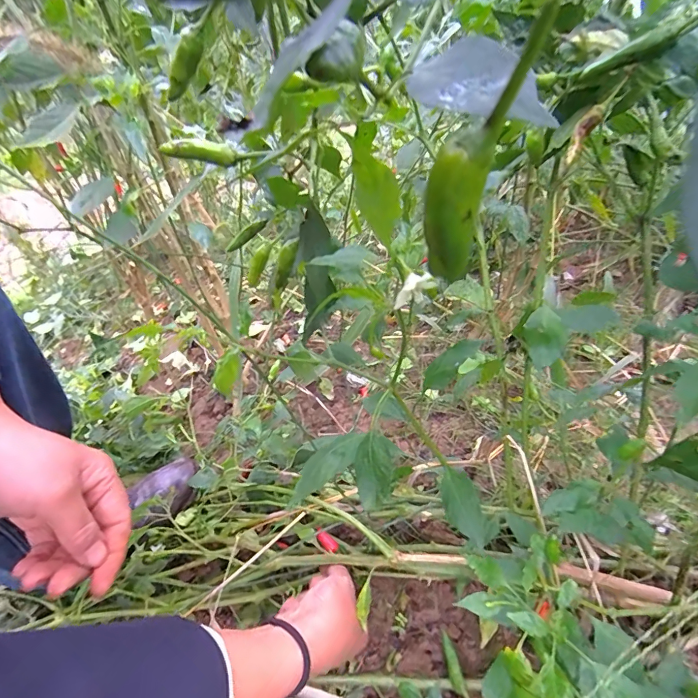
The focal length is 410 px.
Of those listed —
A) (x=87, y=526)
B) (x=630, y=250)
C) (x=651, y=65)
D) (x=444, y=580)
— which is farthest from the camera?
(x=630, y=250)

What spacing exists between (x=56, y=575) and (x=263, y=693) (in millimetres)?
144

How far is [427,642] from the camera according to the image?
383 mm

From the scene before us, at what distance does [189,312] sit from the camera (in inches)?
34.47

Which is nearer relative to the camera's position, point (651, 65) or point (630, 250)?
point (651, 65)

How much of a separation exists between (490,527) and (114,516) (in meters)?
0.278

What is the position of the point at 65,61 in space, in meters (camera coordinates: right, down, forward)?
(-0.315, -0.319, 0.455)

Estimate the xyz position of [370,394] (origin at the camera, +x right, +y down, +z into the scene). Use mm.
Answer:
(32, 69, 614)

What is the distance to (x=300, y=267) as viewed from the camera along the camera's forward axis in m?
0.239

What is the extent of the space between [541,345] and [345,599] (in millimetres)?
247

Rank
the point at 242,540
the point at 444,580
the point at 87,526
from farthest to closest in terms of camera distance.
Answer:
the point at 242,540
the point at 444,580
the point at 87,526

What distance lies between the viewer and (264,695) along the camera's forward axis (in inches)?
9.92

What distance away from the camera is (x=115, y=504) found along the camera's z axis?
271mm

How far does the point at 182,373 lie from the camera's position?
2.462ft

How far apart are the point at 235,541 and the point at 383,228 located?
0.414 meters

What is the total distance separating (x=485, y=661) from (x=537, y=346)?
28.3cm

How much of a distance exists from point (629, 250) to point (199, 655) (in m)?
1.286

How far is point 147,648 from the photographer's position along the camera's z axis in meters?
0.223

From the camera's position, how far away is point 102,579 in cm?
25.4

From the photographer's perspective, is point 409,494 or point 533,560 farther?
point 409,494

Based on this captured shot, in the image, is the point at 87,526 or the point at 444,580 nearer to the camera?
the point at 87,526

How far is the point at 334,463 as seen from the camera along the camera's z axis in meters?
0.228

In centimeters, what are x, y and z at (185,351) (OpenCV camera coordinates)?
(-31.4, 0.4, 78.6)
